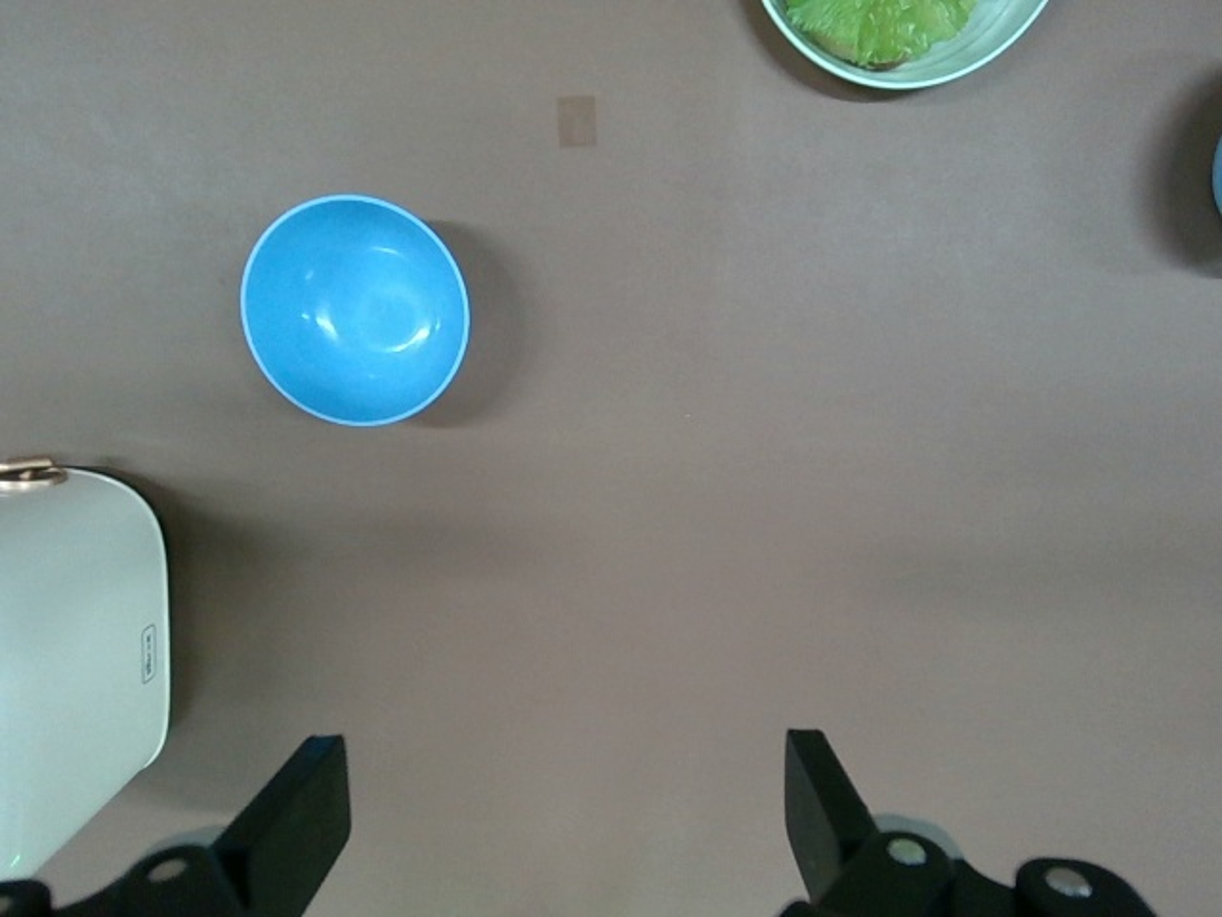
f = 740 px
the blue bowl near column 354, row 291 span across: 13 centimetres.
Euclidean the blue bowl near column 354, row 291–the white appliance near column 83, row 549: 22 centimetres.
